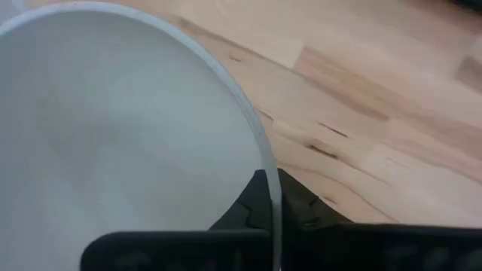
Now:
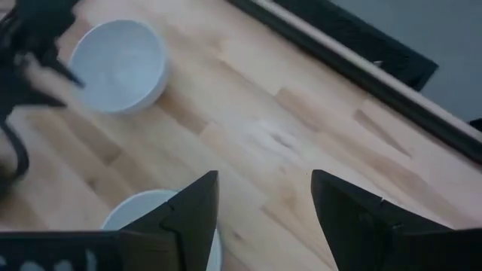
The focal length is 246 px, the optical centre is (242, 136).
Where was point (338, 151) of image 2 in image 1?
[430, 150]
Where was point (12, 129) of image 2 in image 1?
out of view
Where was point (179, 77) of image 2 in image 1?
hidden
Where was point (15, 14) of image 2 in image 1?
moved
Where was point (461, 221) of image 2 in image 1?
out of view
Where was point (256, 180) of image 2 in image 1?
hidden
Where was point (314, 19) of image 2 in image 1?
out of view
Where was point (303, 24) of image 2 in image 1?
out of view
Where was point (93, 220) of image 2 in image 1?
out of view
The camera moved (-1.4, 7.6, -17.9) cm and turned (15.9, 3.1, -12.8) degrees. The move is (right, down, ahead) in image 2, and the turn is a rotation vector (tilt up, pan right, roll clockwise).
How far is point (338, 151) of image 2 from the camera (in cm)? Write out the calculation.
Same point in image 1: (430, 150)
Lens distortion: small
Without the rotation = (430, 150) rotated by (-15.9, -3.1, 12.8) degrees = (408, 262)
Shift in y = 262 - 151 = 111 px
Pixels from centre = 262 - 136 = 126 px
Depth = (focal length * move down - pixels from centre * move ahead) / shift = (246 * 7.6 - 126 * (-17.9)) / 111 = (1869.6 - (-2255.4)) / 111 = 4125 / 111 = 37.2 cm
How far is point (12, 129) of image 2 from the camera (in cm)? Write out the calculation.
Same point in image 1: out of view, so can't triangulate
Depth ≈ 43.6 cm
